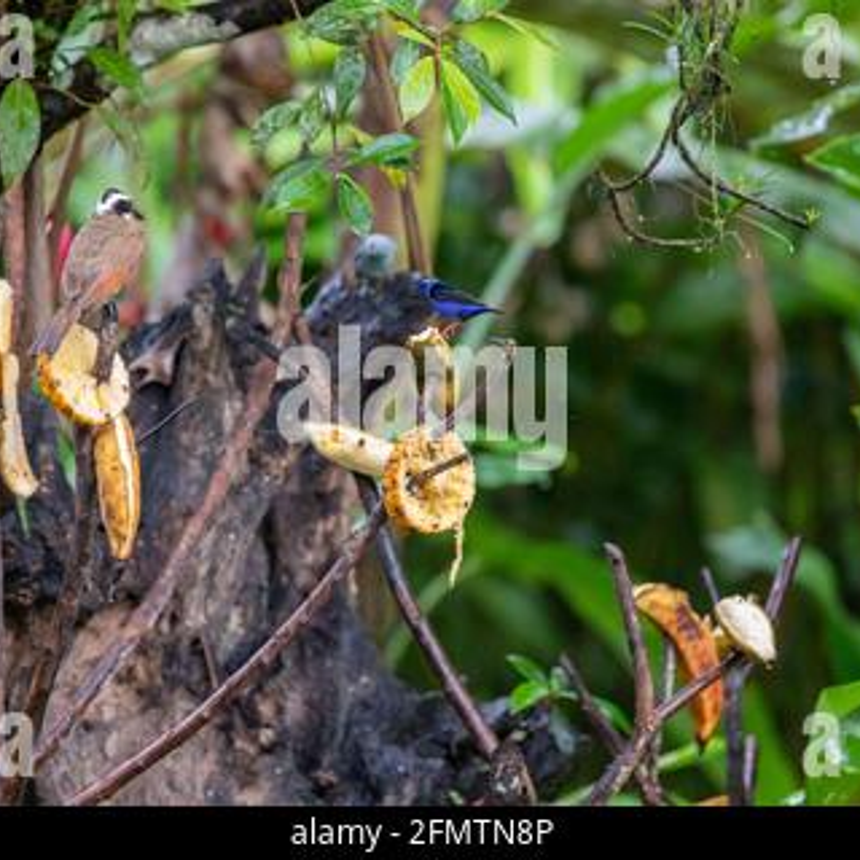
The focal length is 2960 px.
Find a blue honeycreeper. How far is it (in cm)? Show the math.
Pixel: (450, 302)
Edge pixels: (415, 283), (495, 313)
Size in the image = √((495 - 415)² + (313 - 283)²) = 85 px
Real size ≈ 8.0 cm
Depth = focal length · real size / size in the image = 2960 · 8.0 / 85 = 278.6 cm
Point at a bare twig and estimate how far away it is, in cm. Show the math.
Pixel: (202, 514)
Edge pixels: (41, 761), (299, 213)
Size in the image = √((299 - 41)² + (761 - 213)²) = 606 px
Real size ≈ 56.1 cm
Depth = focal length · real size / size in the image = 2960 · 56.1 / 606 = 274.0 cm
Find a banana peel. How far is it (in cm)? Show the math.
Pixel: (686, 649)
Edge pixels: (659, 584), (718, 724)
Size in the image = √((718 - 659)² + (724 - 584)²) = 152 px
Real size ≈ 14.7 cm
Depth = focal length · real size / size in the image = 2960 · 14.7 / 152 = 286.3 cm
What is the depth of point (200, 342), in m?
2.940
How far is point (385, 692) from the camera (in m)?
3.069
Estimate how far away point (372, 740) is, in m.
2.999
